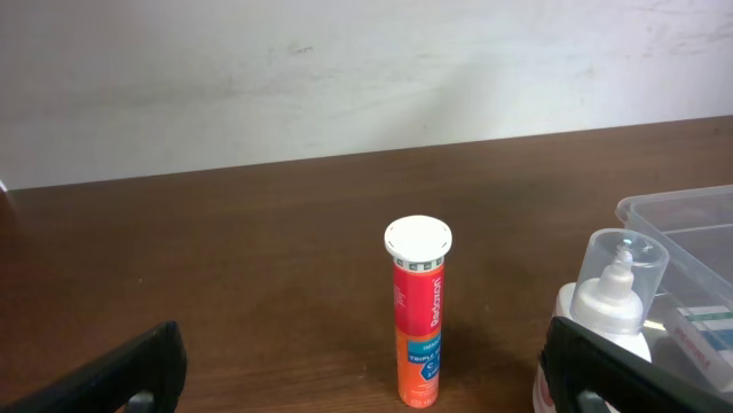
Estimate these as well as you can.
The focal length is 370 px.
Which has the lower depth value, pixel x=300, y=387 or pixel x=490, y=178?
pixel x=300, y=387
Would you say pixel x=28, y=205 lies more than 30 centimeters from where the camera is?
yes
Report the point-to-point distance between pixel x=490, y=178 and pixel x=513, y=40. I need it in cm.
~22.0 centimeters
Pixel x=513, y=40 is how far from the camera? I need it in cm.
~55.8 centimeters
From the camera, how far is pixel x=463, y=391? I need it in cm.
~25.9 centimeters
